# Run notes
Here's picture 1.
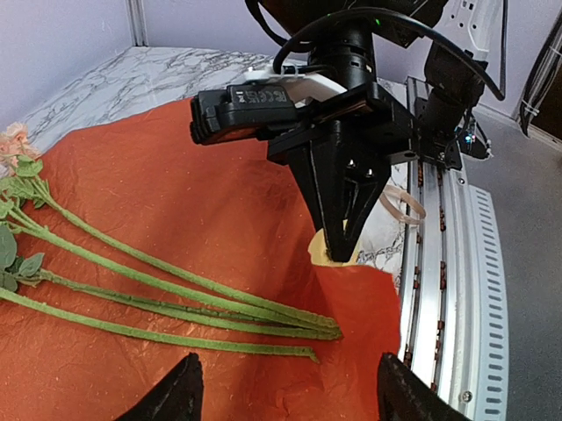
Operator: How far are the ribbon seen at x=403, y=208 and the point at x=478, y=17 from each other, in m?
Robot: about 0.266 m
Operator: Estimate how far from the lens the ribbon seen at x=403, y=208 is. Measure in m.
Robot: about 0.313 m
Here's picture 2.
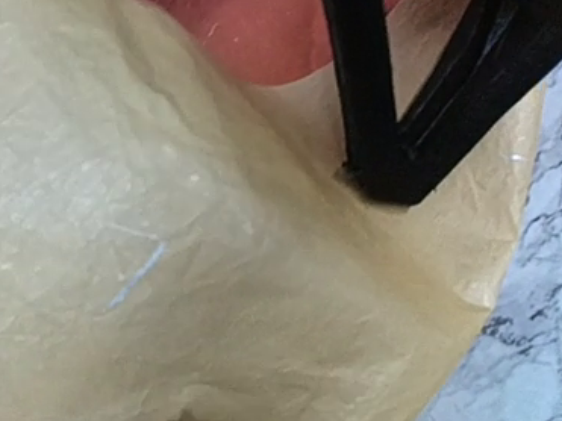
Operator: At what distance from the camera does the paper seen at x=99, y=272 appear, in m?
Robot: about 0.091 m
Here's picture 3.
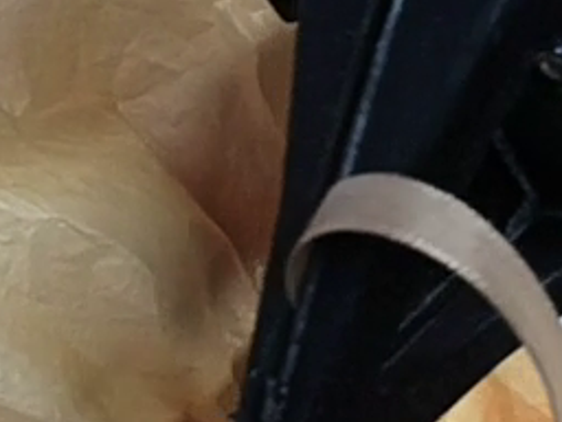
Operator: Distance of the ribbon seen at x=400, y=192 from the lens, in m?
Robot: about 0.080 m
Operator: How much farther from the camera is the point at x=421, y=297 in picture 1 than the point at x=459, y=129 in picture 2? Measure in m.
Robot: 0.140 m
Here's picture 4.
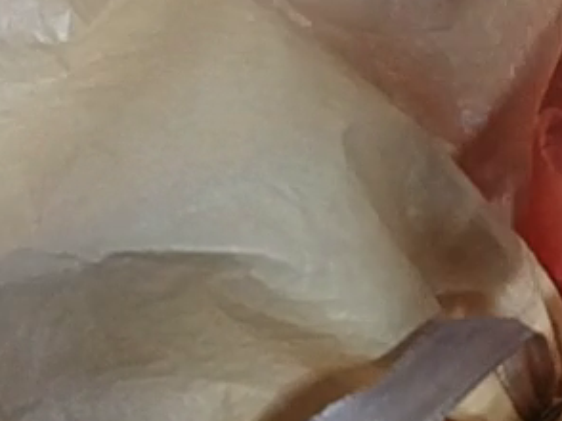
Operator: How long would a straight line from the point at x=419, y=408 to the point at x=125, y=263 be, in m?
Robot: about 0.046 m
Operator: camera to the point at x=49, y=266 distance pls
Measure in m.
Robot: about 0.086 m
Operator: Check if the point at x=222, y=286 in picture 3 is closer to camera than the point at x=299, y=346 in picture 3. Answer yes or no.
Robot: no
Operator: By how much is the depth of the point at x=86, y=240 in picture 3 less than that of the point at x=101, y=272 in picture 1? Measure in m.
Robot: 0.097 m
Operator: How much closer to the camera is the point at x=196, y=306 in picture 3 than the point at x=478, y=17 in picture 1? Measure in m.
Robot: 0.099 m
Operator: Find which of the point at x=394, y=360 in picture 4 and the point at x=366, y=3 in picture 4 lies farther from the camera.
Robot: the point at x=366, y=3 in picture 4
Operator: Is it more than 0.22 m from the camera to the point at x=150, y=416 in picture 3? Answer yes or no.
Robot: no
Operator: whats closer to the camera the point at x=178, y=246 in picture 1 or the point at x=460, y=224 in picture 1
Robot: the point at x=178, y=246 in picture 1
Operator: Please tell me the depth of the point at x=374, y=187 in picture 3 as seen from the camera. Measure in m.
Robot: about 0.082 m
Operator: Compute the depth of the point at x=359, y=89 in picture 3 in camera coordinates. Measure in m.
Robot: about 0.091 m
